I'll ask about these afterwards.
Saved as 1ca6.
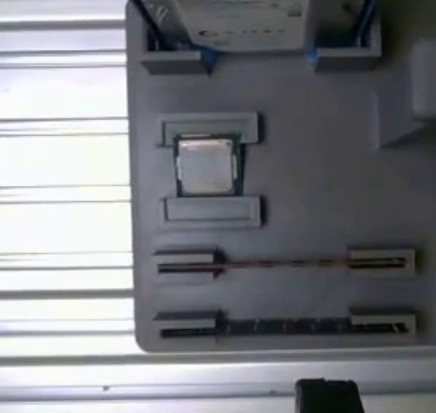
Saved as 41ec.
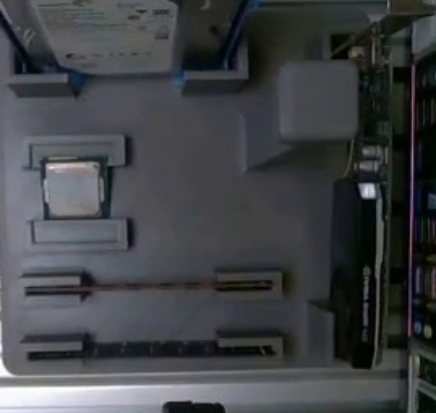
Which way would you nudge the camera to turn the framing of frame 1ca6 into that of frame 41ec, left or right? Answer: Right.
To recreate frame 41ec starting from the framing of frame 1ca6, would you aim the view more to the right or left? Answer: Right.
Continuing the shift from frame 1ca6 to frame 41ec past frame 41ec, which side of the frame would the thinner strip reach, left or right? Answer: Left.
